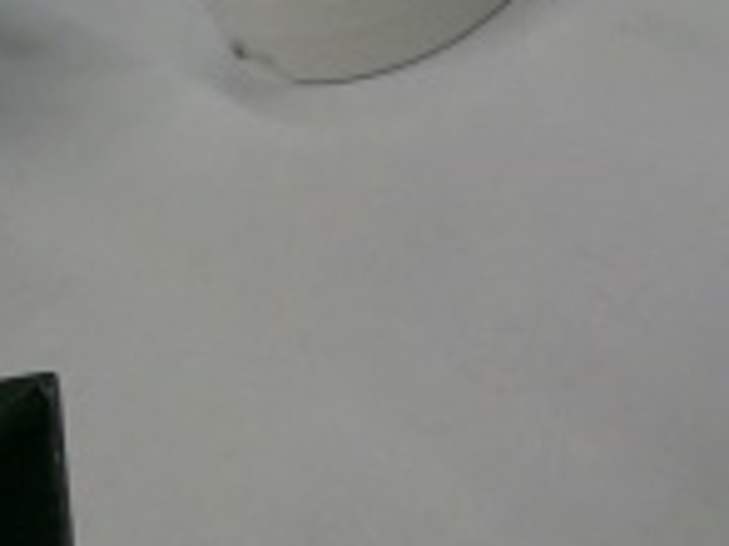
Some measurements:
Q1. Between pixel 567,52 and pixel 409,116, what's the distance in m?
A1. Around 0.045 m

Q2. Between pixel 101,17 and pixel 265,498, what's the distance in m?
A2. Around 0.230 m

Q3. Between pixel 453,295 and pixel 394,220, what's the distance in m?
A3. Around 0.032 m

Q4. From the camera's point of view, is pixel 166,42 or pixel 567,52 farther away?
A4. Pixel 166,42

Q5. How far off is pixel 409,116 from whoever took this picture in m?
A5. Around 0.288 m

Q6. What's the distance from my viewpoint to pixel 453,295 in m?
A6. Around 0.237 m

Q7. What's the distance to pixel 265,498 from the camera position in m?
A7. Around 0.216 m

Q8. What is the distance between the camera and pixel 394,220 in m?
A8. Around 0.260 m

